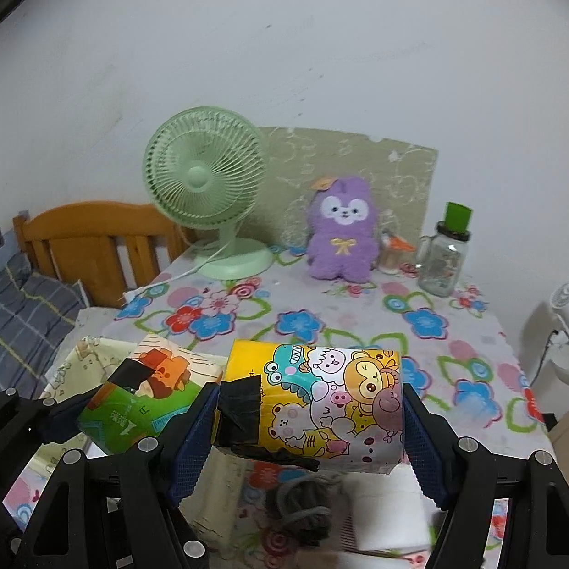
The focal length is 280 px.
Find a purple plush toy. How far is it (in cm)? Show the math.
Pixel: (341, 218)
Edges: (311, 228), (373, 230)
Apparent size = √((373 − 311)² + (230 − 228)²) = 62 px
Actual size ≈ 12.4 cm
Depth = focal length × actual size ÷ apparent size = 280 × 12.4 ÷ 62 = 56.0 cm
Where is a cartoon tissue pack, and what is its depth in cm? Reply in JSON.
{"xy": [311, 406], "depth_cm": 10.2}
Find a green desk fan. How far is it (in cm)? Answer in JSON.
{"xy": [204, 160], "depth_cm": 36.0}
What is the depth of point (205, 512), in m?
0.132
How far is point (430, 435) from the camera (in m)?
0.078
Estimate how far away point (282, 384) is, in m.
0.109
